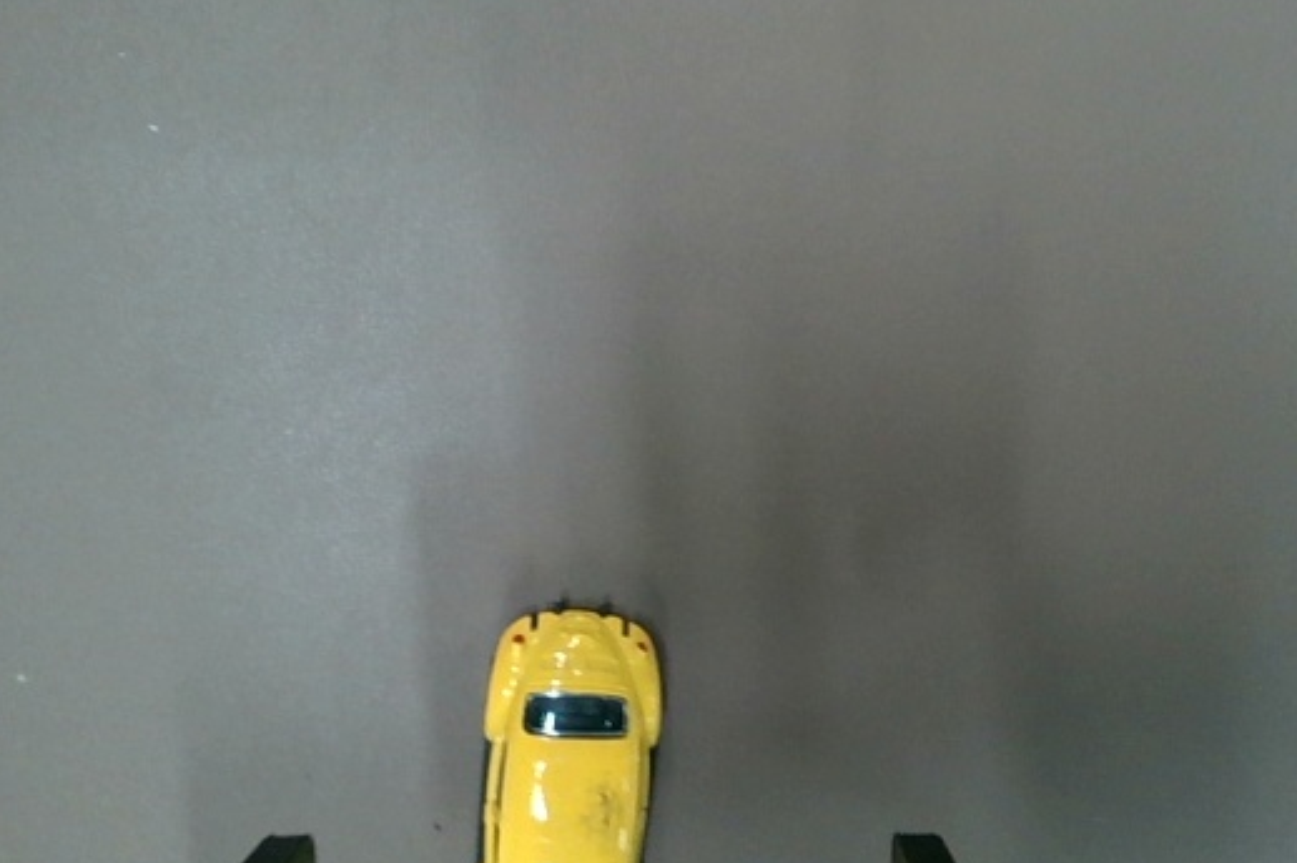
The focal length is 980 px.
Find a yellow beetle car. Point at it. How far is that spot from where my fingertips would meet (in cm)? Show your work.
Where the fingertips would meet: at (606, 852), depth ≈ 16.4 cm
Yellow beetle car: at (573, 693), depth ≈ 24.3 cm
Ahead = object depth - fingertip depth = 24.3 - 16.4 = 7.9 cm
Right of the fingertips ≈ -1.3 cm
Down from the fingertips ≈ -1.0 cm
Total distance = √(ahead² + right² + down²) = √(7.9² + (-1.3)² + (-1.0)²) = 8.1 cm
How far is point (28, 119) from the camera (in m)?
0.241
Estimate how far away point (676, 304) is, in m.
0.265
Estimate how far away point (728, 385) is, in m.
0.269
